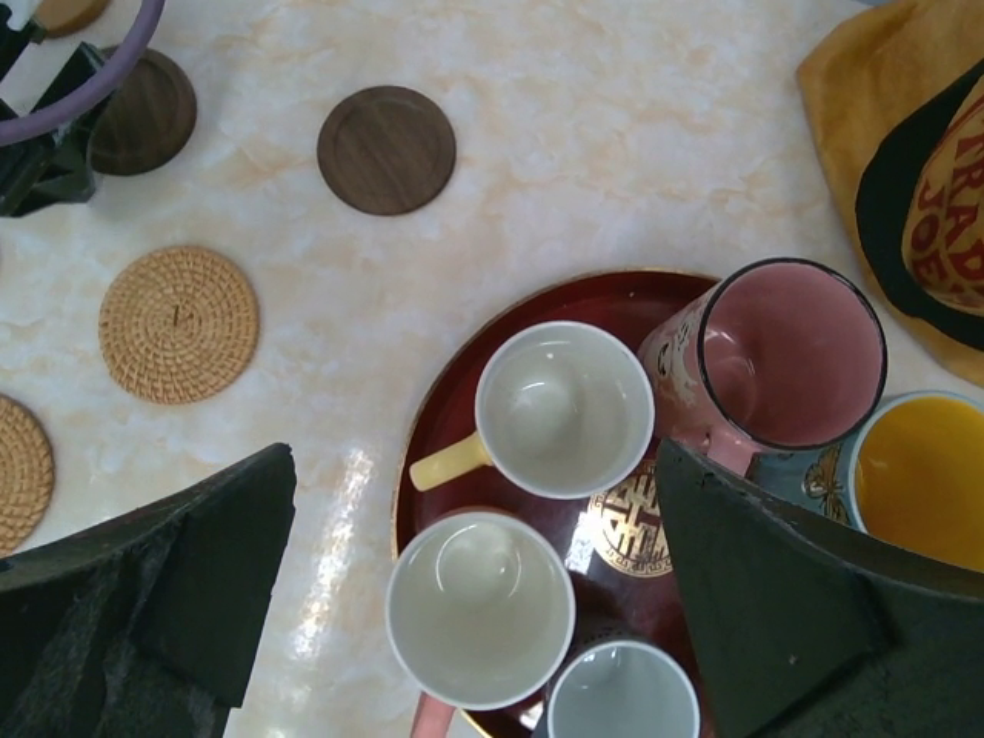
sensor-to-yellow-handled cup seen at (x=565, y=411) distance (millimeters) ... 349
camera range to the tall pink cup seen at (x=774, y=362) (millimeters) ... 338
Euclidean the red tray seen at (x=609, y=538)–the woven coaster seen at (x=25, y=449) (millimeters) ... 354
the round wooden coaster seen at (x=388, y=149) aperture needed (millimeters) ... 89
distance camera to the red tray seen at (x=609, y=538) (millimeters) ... 365
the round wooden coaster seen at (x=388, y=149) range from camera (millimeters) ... 392
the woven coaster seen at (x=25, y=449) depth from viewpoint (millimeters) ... 355
